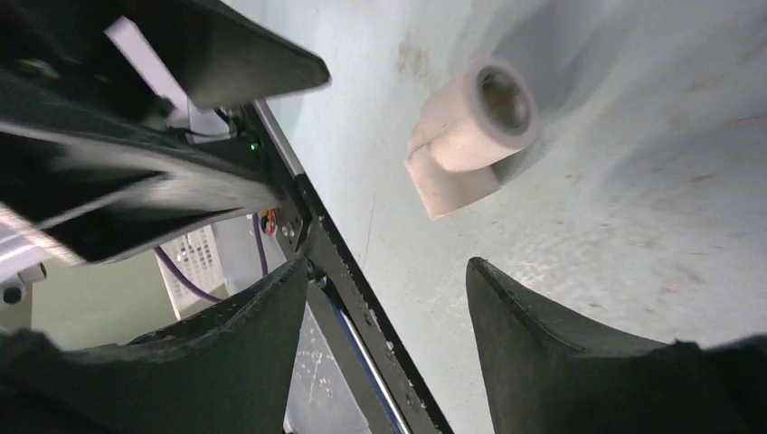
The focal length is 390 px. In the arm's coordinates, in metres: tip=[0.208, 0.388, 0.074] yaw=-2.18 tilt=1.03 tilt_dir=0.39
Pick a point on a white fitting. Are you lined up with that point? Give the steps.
White fitting: pixel (478, 122)
Spot straight below the gripper: (498, 223)
Offset right in the image ≈ 0.015 m, ignoring height (the point only appears left of the landing spot because of the viewpoint)
Offset up in the image ≈ 0.052 m
Image right, in the arm's axes = (cos(yaw), sin(yaw)) = (cos(-2.18), sin(-2.18)) = (-0.572, -0.820)
Image up, in the arm's axes = (-sin(yaw), cos(yaw)) = (0.820, -0.572)
Move = offset right × image right + offset up × image up = 0.015 × (-0.572, -0.820) + 0.052 × (0.820, -0.572) = (0.034, -0.042) m
Target = tip + move = (0.208, 0.388) + (0.034, -0.042) = (0.242, 0.346) m
Length of the move = √(0.034² + (-0.042)²) = 0.054 m
Lined up (within 0.02 m)? 0.054 ≥ 0.02, so no
